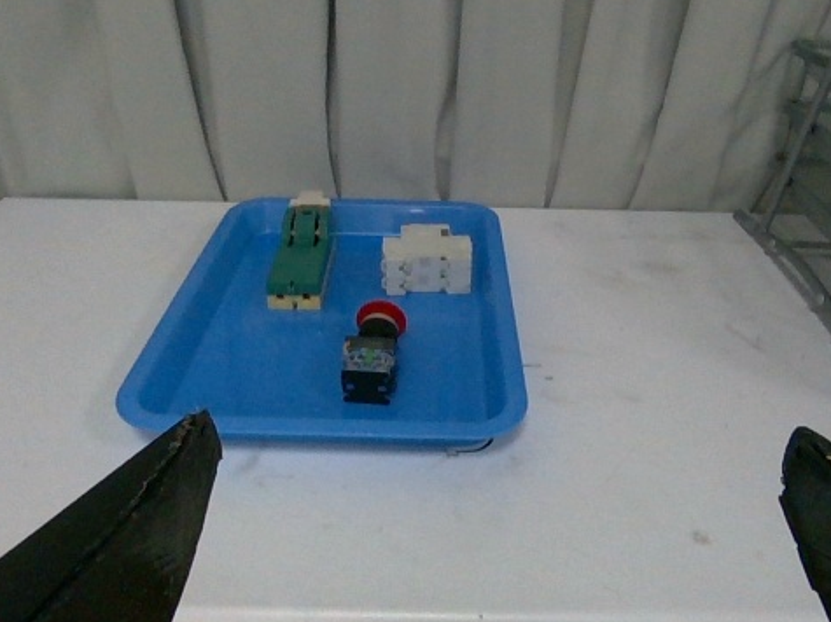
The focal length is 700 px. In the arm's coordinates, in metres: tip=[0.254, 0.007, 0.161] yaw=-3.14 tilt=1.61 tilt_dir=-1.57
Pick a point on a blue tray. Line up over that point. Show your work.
Blue tray: at (235, 359)
Going straight down, the gripper lands: below the picture
Error right in the picture: about -0.145 m
Error up in the picture: about 0.352 m
Picture right, in the arm's axes = (cos(yaw), sin(yaw)) = (cos(-3.14), sin(-3.14)) = (-1.000, -0.002)
Picture up, in the arm's axes = (-sin(yaw), cos(yaw)) = (0.002, -1.000)
Move = error right * picture right + error up * picture up = -0.145 * (-1.000, -0.002) + 0.352 * (0.002, -1.000) = (0.146, -0.352) m
Target = tip + move = (0.254, 0.007) + (0.146, -0.352) = (0.400, -0.345) m
Distance to move = sqrt(0.146^2 + (-0.352)^2) = 0.381 m
Lined up before moving (within 0.02 m)? 0.381 >= 0.02, so no
